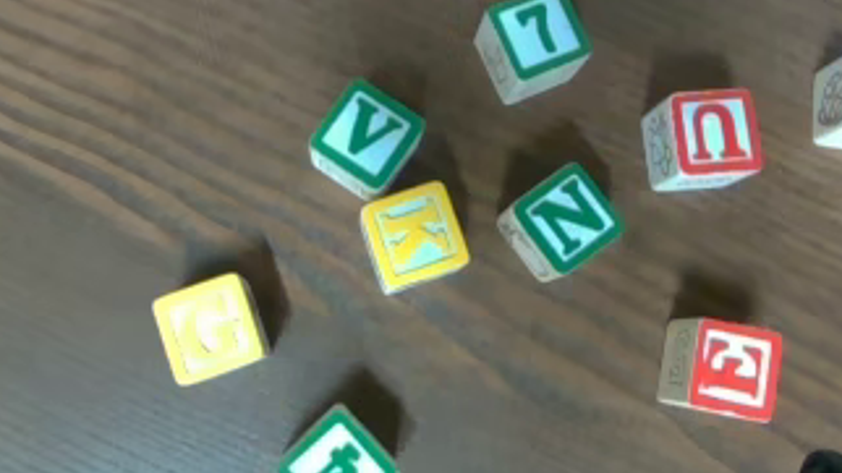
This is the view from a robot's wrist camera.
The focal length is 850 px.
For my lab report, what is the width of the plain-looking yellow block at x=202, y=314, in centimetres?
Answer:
3.2
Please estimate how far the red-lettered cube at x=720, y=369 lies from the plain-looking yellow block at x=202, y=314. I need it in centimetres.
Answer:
17.4
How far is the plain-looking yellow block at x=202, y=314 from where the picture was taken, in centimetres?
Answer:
28.2
